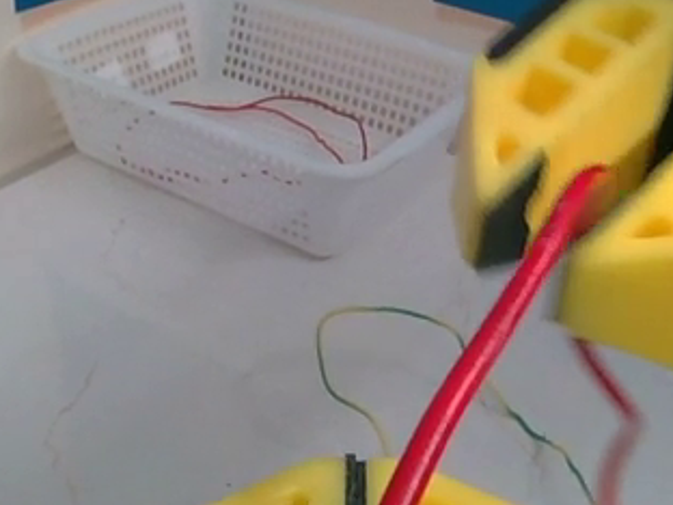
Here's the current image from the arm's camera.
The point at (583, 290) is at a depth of 13.0 cm.
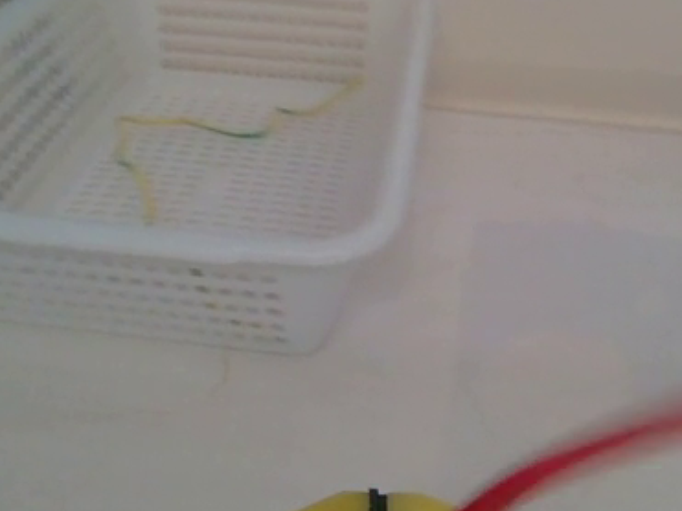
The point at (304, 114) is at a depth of 54.8 cm.
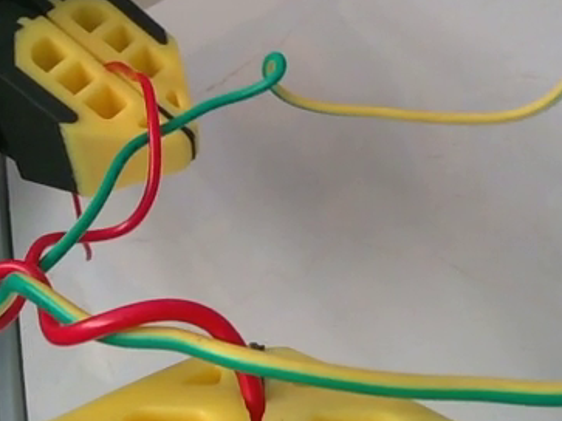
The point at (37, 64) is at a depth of 18.1 cm.
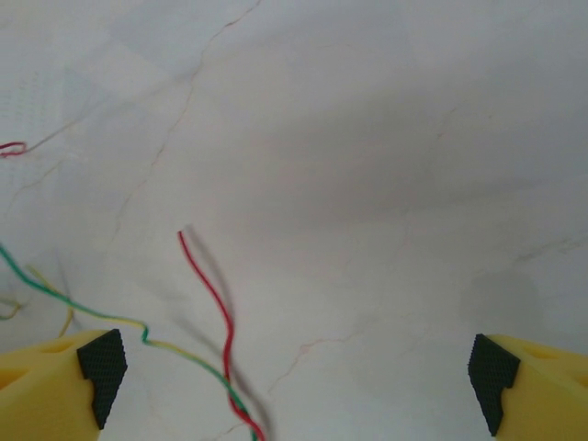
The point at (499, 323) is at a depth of 13.7 cm.
